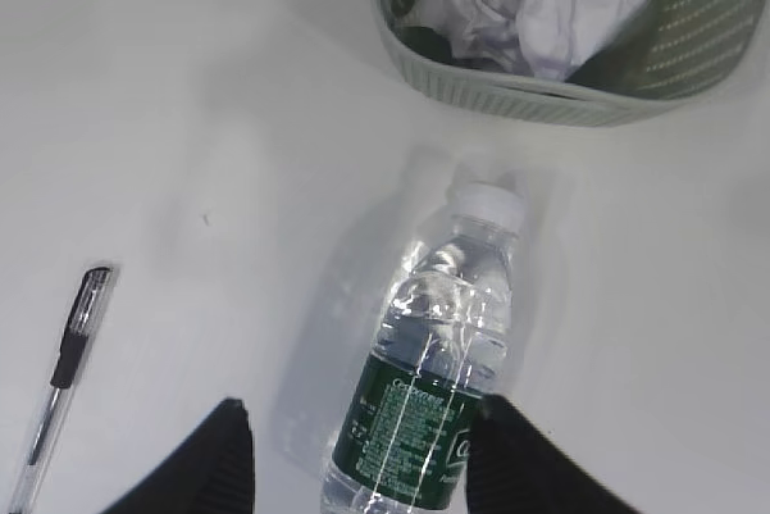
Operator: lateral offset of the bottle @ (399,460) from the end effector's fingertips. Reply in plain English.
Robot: 2 cm to the right to line up with the bottle.
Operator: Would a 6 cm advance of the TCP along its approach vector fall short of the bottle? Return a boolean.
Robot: True
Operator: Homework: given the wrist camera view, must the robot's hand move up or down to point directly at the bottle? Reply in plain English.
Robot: Nudge it down.
